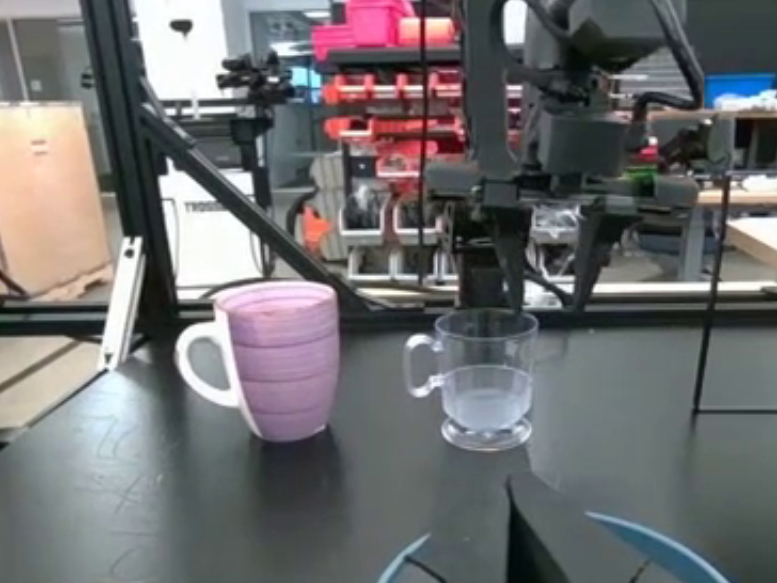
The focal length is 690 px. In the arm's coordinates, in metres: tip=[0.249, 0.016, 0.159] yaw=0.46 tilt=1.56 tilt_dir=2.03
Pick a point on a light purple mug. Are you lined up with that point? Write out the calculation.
Light purple mug: at (282, 364)
Spot straight below the gripper: below the image
Offset right in the image ≈ -0.123 m
Offset up in the image ≈ 0.359 m
Image right, in the arm's axes = (cos(yaw), sin(yaw)) = (cos(0.46), sin(0.46)) = (0.896, 0.444)
Image up, in the arm's axes = (-sin(yaw), cos(yaw)) = (-0.444, 0.896)
Move = offset right * image right + offset up * image up = -0.123 * (0.896, 0.444) + 0.359 * (-0.444, 0.896) = (-0.270, 0.267) m
Target = tip + move = (0.249, 0.016) + (-0.270, 0.267) = (-0.021, 0.283) m
Length of the move = sqrt((-0.270)^2 + 0.267^2) = 0.380 m
Lined up (within 0.02 m)? 0.380 >= 0.02, so no
